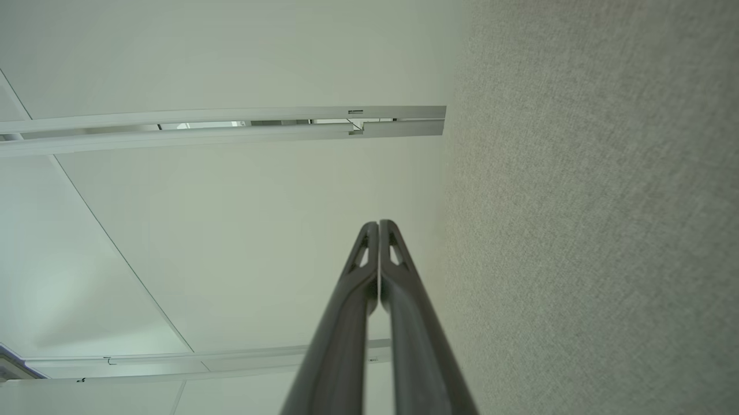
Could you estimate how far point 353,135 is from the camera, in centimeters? 72.3cm
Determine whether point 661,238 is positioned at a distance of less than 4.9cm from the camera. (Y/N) N
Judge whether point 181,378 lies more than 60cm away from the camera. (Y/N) Y
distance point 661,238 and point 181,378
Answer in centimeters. 157.6cm
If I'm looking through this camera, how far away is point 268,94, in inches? 25.8in
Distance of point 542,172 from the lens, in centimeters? 18.6cm
